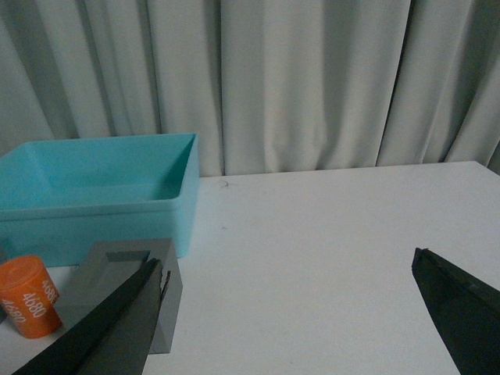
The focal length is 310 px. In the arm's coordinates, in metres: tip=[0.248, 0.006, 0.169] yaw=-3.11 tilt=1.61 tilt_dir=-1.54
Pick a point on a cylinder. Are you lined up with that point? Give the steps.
Cylinder: at (30, 295)
Spot straight below the gripper: below the picture
Gap right in the picture ≈ -0.234 m
Gap up in the picture ≈ 0.145 m
Picture right, in the arm's axes = (cos(yaw), sin(yaw)) = (cos(-3.11), sin(-3.11)) = (-1.000, -0.032)
Picture up, in the arm's axes = (-sin(yaw), cos(yaw)) = (0.032, -1.000)
Move = gap right × picture right + gap up × picture up = -0.234 × (-1.000, -0.032) + 0.145 × (0.032, -1.000) = (0.239, -0.138) m
New position = tip + move = (0.248, 0.006) + (0.239, -0.138) = (0.487, -0.132) m
Distance to move = √(0.239² + (-0.138)²) = 0.276 m
Lined up (within 0.02 m)? 0.276 ≥ 0.02, so no
